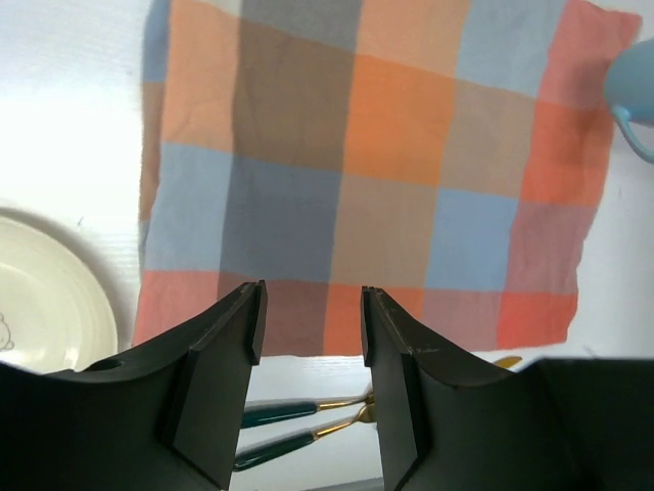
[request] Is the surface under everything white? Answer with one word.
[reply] Yes
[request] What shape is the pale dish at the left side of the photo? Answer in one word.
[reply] Round
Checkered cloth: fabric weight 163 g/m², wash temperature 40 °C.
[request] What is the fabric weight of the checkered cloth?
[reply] 163 g/m²
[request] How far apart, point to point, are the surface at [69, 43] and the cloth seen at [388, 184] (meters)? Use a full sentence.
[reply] The straight-line distance between the surface at [69, 43] and the cloth seen at [388, 184] is 0.271 m.
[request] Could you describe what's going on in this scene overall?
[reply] A checkered cloth in orange, blue, red and brown is spread on a white surface, seen from above between two black gripper fingers. A cream-coloured plate sits to the left, and part of a light blue mug shows at the upper right. Below the cloth lie utensils with dark green handles and gold-coloured parts.
